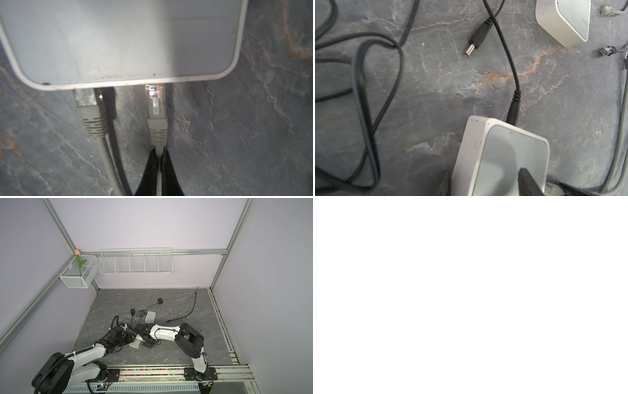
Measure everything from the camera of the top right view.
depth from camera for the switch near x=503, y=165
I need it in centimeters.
9.0 centimeters
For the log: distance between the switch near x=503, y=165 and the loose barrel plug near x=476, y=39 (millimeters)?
77 millimeters
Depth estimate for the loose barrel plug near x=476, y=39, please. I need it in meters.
0.109 meters
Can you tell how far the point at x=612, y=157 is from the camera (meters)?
0.259 meters
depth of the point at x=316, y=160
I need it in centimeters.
7.3 centimeters
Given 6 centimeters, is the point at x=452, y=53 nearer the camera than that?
nope
